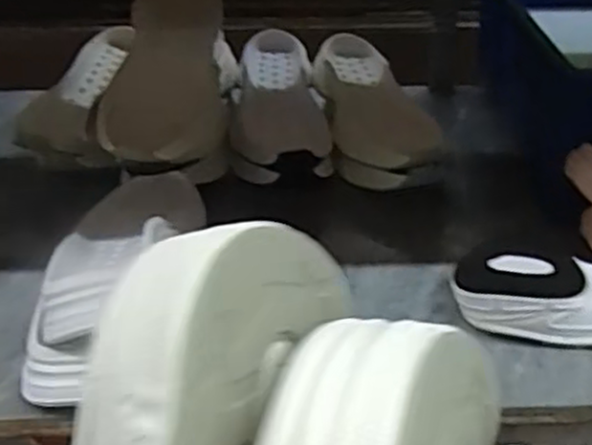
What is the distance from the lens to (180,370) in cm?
19.3

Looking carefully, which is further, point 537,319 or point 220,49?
point 220,49

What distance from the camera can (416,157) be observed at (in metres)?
0.788

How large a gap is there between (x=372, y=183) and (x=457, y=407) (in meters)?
0.648

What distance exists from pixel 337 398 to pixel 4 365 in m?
0.501

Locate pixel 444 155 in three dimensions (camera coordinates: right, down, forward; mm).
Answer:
(155, -70, 777)

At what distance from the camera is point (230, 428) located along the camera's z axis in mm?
210

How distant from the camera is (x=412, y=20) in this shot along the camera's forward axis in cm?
194.5

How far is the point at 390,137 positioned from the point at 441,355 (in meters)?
0.657

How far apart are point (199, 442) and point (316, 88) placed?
77.8 cm

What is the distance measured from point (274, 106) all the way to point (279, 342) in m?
0.762

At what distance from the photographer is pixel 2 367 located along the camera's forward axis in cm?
63.0

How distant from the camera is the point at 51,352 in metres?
0.560

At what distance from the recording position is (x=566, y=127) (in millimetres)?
874

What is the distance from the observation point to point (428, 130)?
81.7cm

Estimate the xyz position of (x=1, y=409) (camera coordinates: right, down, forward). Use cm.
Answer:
(-21.4, 13.4, 58.9)

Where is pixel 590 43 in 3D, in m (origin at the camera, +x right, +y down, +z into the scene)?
(0.439, -0.266, 1.080)

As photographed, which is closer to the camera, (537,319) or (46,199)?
(537,319)

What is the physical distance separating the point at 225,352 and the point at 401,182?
0.622 meters

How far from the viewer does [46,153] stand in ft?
2.878
